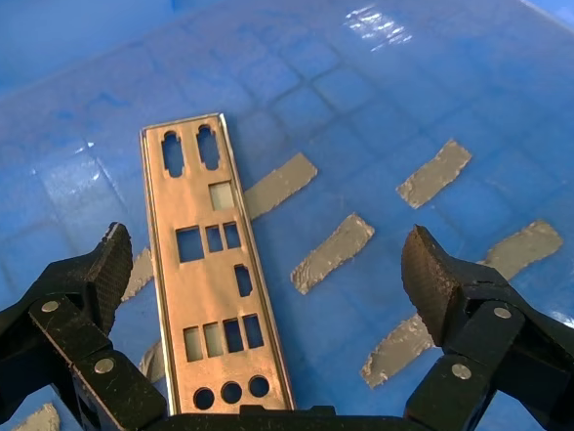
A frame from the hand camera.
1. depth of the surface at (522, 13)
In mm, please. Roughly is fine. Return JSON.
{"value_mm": 306}
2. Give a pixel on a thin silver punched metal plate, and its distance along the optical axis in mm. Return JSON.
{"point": [214, 269], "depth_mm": 211}
